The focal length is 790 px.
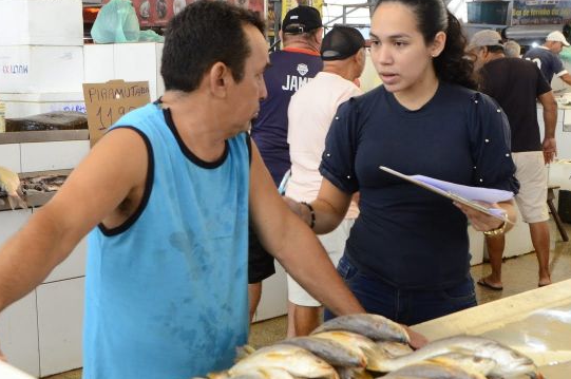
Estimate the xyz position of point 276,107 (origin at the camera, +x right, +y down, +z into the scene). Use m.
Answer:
(-0.06, -0.50, 4.85)

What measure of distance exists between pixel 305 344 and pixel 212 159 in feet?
1.93

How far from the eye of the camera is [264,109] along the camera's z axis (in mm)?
4881

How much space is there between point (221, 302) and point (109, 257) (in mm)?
305

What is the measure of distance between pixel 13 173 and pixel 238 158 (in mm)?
2746

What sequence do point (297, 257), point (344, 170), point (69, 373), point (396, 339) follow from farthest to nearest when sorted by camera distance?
1. point (69, 373)
2. point (344, 170)
3. point (297, 257)
4. point (396, 339)

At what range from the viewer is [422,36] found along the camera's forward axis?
2.49 m

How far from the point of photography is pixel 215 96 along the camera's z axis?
191 cm

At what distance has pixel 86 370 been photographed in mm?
1979

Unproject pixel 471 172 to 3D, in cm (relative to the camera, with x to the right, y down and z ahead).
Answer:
(59, -5, 252)

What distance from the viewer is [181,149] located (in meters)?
1.87

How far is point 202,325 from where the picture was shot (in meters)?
1.92

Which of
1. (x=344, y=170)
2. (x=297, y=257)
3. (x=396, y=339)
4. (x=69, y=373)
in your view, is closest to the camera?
(x=396, y=339)

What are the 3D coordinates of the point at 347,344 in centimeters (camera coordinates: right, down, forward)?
(12, 31, 156)

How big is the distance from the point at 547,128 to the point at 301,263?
17.8 feet

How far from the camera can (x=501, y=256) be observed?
635 centimetres

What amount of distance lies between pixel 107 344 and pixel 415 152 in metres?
1.15

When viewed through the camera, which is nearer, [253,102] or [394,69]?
[253,102]

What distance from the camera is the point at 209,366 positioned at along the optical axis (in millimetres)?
1949

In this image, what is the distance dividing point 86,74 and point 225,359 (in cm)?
560

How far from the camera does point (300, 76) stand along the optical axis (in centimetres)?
492

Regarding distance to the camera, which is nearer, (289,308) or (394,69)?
(394,69)

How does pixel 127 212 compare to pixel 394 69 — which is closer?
pixel 127 212
